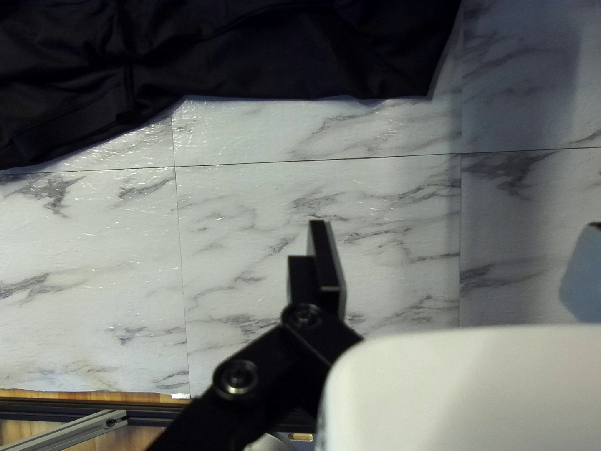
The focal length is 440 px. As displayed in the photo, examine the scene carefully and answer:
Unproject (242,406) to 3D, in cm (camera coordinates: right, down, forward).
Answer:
(-1.2, 3.6, 8.8)

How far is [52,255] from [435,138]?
455 millimetres

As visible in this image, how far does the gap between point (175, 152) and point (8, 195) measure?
8.39 inches

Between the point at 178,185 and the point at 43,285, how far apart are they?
0.212m

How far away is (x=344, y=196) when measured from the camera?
1.566ft

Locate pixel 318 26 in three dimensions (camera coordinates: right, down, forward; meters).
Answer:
(0.017, -0.199, 0.443)

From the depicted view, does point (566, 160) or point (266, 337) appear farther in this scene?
point (566, 160)

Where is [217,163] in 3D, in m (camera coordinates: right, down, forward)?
(-0.092, -0.068, 0.481)

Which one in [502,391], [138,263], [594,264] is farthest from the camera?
[138,263]

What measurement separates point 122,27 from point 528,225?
0.459 metres

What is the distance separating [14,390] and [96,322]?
0.151 meters

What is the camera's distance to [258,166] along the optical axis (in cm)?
47.8

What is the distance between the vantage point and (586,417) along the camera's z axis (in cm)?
6.4

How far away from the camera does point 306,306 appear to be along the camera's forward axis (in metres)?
0.105

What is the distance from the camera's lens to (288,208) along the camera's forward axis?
48.2cm

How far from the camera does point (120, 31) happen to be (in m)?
0.429

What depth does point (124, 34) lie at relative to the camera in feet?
1.417

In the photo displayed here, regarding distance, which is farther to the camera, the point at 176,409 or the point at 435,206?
the point at 176,409

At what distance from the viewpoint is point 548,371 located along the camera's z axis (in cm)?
7.1

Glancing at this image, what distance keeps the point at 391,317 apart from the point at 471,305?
84mm

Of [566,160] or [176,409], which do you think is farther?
[176,409]

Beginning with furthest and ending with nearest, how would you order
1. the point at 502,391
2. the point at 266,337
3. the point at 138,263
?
the point at 138,263
the point at 266,337
the point at 502,391

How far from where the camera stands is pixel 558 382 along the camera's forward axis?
6.9 cm
